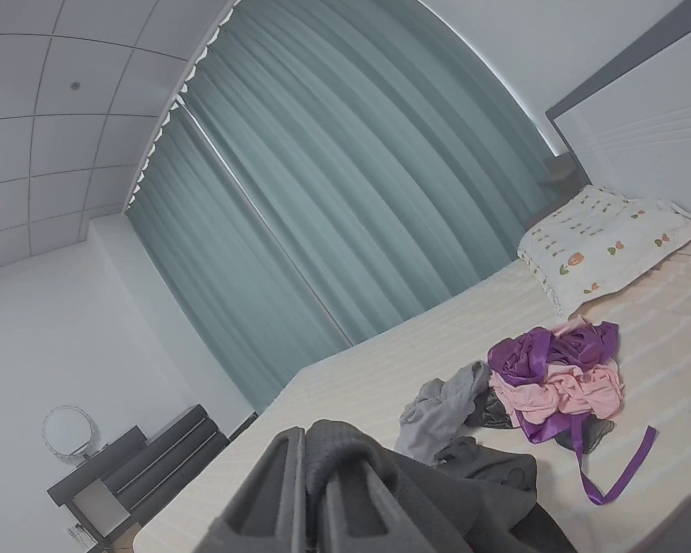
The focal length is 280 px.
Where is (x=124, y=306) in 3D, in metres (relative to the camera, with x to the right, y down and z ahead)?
(-2.402, 0.314, 2.448)

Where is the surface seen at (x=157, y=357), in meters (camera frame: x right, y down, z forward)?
(-1.991, 0.870, 2.477)

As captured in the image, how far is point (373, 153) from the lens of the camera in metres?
1.578

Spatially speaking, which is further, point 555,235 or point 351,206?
point 351,206

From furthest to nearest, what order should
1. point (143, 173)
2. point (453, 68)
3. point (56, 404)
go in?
point (143, 173)
point (56, 404)
point (453, 68)

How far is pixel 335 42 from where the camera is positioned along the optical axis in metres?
1.414

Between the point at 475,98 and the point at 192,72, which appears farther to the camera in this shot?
the point at 192,72

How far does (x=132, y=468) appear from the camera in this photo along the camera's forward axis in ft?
5.308

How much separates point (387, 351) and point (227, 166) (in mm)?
1758

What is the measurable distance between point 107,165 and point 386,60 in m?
2.539

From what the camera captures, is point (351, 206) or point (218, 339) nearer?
point (351, 206)

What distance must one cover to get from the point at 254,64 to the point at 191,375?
285.5 centimetres

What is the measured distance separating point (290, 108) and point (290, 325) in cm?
161.1

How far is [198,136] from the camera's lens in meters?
1.968

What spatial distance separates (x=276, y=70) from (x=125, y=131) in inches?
58.33

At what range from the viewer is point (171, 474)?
72.09 inches

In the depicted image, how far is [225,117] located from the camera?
182.5 cm

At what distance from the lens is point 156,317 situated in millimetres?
2469

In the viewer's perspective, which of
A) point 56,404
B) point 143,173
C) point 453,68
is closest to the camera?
point 453,68

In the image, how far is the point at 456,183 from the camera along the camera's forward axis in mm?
1477

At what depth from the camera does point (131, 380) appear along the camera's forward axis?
2212mm

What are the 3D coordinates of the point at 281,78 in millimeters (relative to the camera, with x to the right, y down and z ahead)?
(-388, -1326, 1597)

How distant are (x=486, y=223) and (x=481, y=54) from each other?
897 millimetres
